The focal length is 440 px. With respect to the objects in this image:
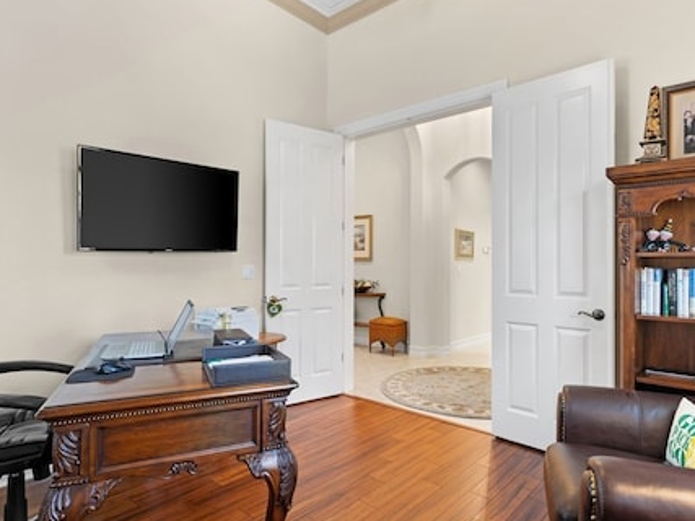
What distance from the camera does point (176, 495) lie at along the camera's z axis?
2340 mm

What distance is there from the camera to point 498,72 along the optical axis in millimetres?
3173

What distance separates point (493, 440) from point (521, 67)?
262 cm

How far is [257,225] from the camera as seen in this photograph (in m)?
3.81

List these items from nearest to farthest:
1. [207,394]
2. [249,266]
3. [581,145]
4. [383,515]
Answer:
[207,394], [383,515], [581,145], [249,266]

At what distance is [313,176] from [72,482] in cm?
311

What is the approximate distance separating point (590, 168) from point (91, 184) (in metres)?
3.07

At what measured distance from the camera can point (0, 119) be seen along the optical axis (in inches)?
102

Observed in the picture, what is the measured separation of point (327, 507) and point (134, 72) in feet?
9.91

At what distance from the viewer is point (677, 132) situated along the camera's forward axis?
2392mm

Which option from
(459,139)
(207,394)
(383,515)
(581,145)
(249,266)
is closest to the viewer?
(207,394)

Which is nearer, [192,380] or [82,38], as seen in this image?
[192,380]

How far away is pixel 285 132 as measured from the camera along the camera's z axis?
388 cm

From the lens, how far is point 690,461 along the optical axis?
1376 mm

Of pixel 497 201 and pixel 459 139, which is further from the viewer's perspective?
pixel 459 139

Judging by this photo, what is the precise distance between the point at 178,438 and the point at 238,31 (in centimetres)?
337

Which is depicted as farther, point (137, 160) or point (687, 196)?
point (137, 160)

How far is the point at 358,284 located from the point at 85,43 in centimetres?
468

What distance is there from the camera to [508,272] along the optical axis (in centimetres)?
295

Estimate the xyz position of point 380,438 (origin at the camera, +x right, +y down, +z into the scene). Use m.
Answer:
(0.24, 1.26, 3.03)

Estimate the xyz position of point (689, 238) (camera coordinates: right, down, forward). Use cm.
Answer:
(190, -12, 232)

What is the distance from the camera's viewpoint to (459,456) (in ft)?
8.90

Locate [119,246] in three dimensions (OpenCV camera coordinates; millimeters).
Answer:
(-1482, -87, 2952)
